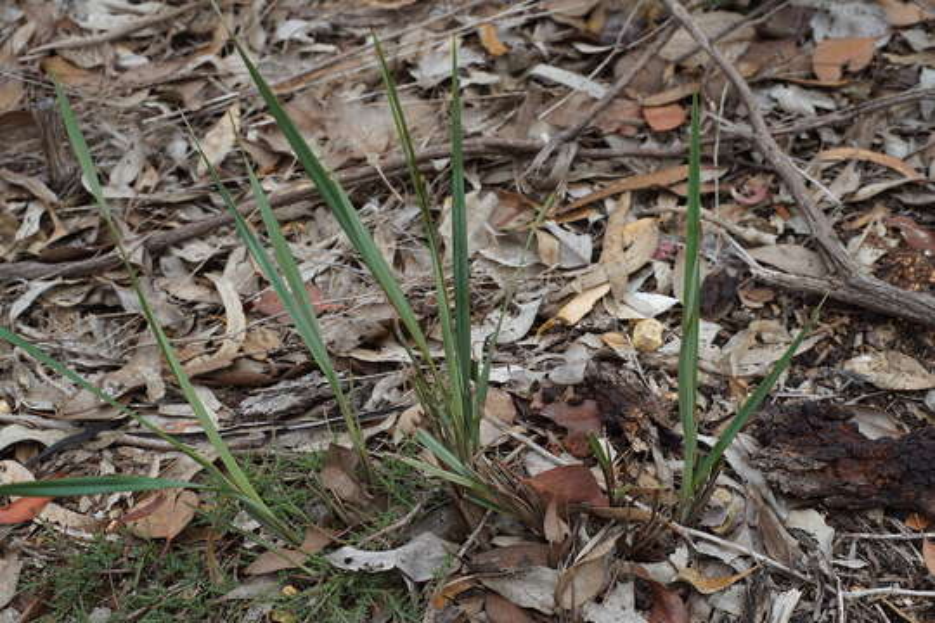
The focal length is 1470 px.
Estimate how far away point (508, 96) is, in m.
1.585
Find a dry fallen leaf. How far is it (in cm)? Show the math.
Position in the image: (400, 558)
Endpoints: (328, 559), (456, 551)
Size in pixels = √((456 - 328)² + (559 - 551)²) = 128 px
Physical size ≈ 9.7 cm
Depth = focal length · physical size / size in pixels = 1470 · 9.7 / 128 = 111.4 cm
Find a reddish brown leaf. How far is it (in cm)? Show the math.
Position in the image: (568, 485)
Endpoints: (527, 480), (606, 497)
Size in pixels = √((606 - 527)² + (497 - 480)²) = 81 px
Physical size ≈ 6.1 cm
Depth = focal length · physical size / size in pixels = 1470 · 6.1 / 81 = 110.7 cm
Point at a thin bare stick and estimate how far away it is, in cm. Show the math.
Position in the image: (599, 104)
Endpoints: (523, 175), (670, 32)
Size in pixels = √((670 - 523)² + (175 - 32)²) = 205 px
Physical size ≈ 20.7 cm
Depth = focal length · physical size / size in pixels = 1470 · 20.7 / 205 = 148.4 cm
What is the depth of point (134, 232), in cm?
150.4
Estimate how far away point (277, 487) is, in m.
1.191
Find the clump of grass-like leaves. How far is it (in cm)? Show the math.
Position in the image: (689, 355)
Endpoints: (696, 96), (700, 507)
Size in pixels = √((700 - 696)² + (507 - 96)²) = 411 px
Physical size ≈ 29.8 cm
Depth = focal length · physical size / size in pixels = 1470 · 29.8 / 411 = 106.6 cm
